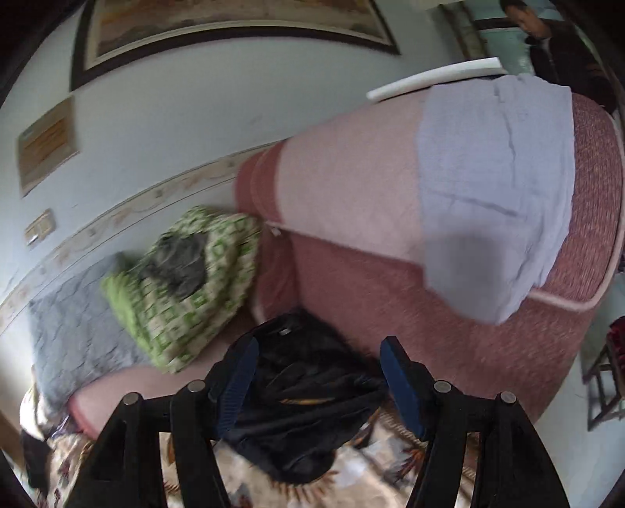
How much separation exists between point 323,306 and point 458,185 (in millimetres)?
527

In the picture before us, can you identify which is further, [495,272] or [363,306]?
[363,306]

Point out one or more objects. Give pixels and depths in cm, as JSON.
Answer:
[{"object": "pink sofa", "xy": [390, 234], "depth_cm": 28.2}]

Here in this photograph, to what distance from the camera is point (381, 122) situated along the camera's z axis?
0.245m

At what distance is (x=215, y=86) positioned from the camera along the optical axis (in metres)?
0.661

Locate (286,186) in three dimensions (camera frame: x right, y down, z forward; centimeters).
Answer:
(-6.2, -18.4, 46.8)

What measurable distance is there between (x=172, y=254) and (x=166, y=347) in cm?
25.6

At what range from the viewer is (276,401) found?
0.461 m

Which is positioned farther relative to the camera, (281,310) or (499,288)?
(281,310)

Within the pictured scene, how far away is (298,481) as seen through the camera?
0.328m

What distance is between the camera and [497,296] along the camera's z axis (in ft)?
0.516

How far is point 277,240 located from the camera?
0.667m

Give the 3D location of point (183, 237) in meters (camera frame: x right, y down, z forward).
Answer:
(-0.374, -0.106, 0.595)

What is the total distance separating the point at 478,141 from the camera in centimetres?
14.0

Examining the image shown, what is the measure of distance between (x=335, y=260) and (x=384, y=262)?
147mm

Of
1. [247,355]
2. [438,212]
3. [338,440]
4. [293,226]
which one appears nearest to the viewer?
[247,355]

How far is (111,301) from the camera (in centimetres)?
50.4

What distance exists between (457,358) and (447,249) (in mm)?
253
